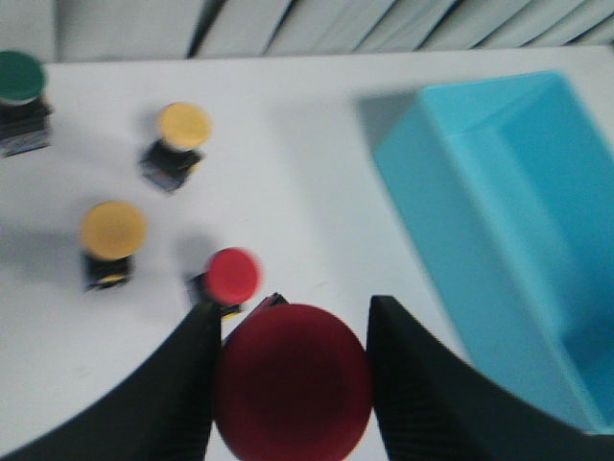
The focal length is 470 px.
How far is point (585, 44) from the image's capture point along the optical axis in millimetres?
864

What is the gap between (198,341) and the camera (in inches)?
3.69

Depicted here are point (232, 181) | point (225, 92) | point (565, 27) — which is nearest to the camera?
point (232, 181)

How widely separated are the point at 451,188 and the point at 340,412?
354 millimetres

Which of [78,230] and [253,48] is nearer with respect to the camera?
[78,230]

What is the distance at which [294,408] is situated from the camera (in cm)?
10.0

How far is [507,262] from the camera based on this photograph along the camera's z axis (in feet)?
1.299

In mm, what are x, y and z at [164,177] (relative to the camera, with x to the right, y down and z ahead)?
(-116, -26, 386)

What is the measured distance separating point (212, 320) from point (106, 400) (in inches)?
1.35

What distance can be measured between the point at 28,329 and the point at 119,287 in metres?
0.063

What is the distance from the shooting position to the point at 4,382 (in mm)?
304

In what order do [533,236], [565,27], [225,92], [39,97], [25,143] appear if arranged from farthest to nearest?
1. [565,27]
2. [533,236]
3. [225,92]
4. [25,143]
5. [39,97]

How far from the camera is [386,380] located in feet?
0.333

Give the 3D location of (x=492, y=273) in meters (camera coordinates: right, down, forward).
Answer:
(0.162, 0.055, 0.412)

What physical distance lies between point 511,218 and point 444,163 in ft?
0.639

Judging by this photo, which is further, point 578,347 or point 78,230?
point 578,347

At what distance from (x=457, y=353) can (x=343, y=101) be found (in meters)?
0.296

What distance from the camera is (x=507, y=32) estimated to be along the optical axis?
2.270 ft

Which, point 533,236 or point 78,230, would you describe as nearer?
point 78,230

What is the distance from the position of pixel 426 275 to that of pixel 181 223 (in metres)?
0.250

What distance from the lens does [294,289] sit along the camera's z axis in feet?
1.367

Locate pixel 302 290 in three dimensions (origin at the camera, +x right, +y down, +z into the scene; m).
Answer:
(-0.004, 0.072, 0.420)

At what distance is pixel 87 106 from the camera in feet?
1.342
